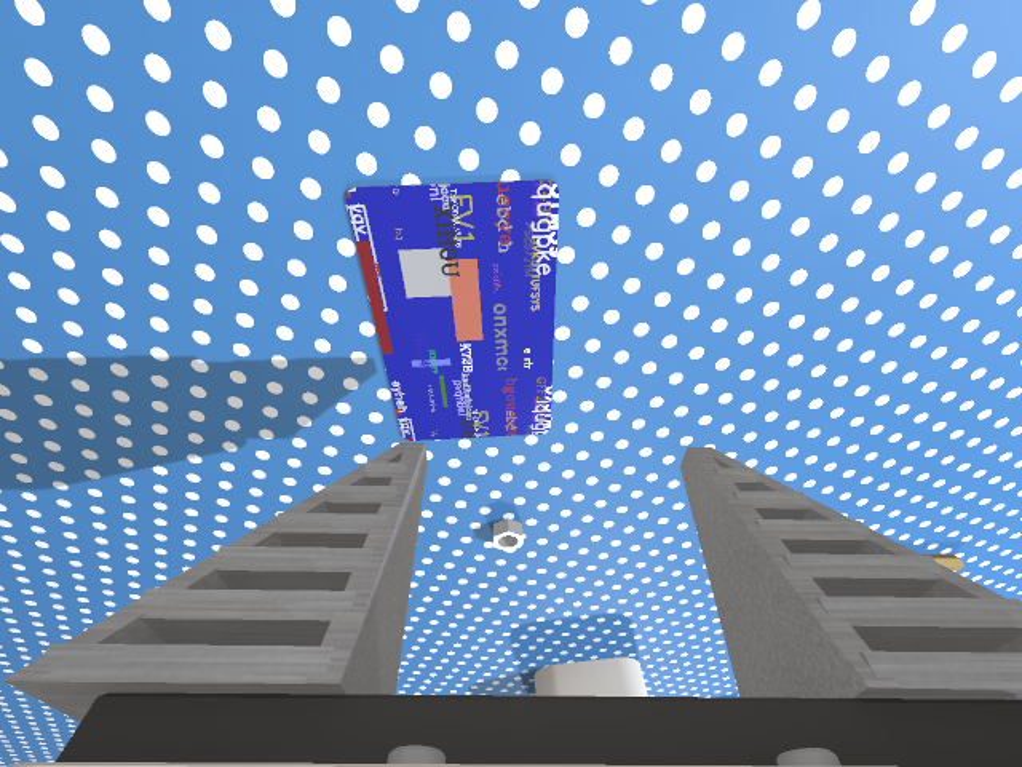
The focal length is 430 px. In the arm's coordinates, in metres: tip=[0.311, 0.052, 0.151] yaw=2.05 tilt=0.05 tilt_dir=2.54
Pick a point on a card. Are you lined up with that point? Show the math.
Card: at (462, 302)
Spot straight below the gripper: (529, 316)
Gap right in the picture ≈ -0.021 m
Gap up in the picture ≈ 0.004 m
Picture right, in the arm's axes = (cos(yaw), sin(yaw)) = (cos(2.05), sin(2.05)) = (-0.461, 0.887)
Picture up, in the arm's axes = (-sin(yaw), cos(yaw)) = (-0.887, -0.461)
Move = gap right × picture right + gap up × picture up = -0.021 × (-0.461, 0.887) + 0.004 × (-0.887, -0.461) = (0.006, -0.020) m
Target = tip + move = (0.311, 0.052) + (0.006, -0.020) = (0.317, 0.032) m
Distance to move = √(0.006² + (-0.020)²) = 0.021 m
Lined up (within 0.02 m)? 0.021 ≥ 0.02, so no
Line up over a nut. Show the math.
Nut: at (508, 528)
Spot straight below the gripper: (529, 316)
Gap right in the picture ≈ -0.005 m
Gap up in the picture ≈ -0.099 m
Picture right, in the arm's axes = (cos(yaw), sin(yaw)) = (cos(2.05), sin(2.05)) = (-0.461, 0.887)
Picture up, in the arm's axes = (-sin(yaw), cos(yaw)) = (-0.887, -0.461)
Move = gap right × picture right + gap up × picture up = -0.005 × (-0.461, 0.887) + (-0.099) × (-0.887, -0.461) = (0.090, 0.041) m
Target = tip + move = (0.311, 0.052) + (0.090, 0.041) = (0.401, 0.093) m
Distance to move = √(0.090² + 0.041²) = 0.099 m
Lined up before the move (within 0.02 m)? 0.099 ≥ 0.02, so no
